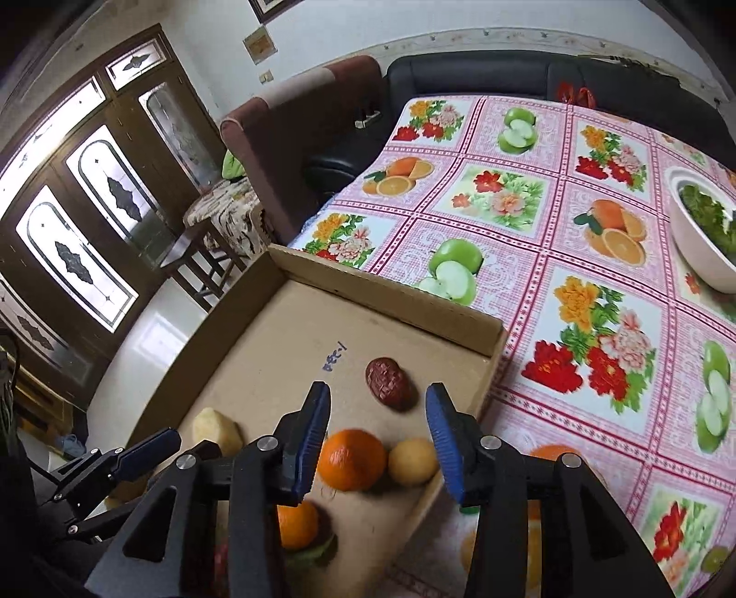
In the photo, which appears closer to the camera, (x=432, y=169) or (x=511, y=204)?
(x=511, y=204)

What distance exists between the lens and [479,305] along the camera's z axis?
7.44 inches

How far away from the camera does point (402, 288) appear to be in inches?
6.60

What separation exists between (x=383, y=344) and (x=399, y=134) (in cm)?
31.7

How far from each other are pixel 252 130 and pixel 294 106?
9.39 inches

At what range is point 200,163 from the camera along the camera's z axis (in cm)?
227.9

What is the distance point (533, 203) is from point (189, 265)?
1.602 meters

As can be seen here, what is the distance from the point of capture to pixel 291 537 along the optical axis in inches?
4.22

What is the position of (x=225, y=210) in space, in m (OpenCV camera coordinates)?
(-0.966, -0.685, 1.556)

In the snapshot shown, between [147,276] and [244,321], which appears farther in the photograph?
[147,276]

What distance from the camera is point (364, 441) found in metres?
0.128

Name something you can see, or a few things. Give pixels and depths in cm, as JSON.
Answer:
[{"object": "cardboard tray", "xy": [386, 294], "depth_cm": 17.9}, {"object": "tabletop", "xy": [574, 257], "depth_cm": 18.2}]

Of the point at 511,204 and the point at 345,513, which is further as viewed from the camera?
the point at 511,204

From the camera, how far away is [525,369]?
0.155m

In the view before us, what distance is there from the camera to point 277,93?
0.878 m

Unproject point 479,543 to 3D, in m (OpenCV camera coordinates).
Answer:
(0.023, 0.049, 0.043)

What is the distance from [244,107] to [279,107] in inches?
5.97

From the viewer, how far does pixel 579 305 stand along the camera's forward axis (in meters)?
0.162
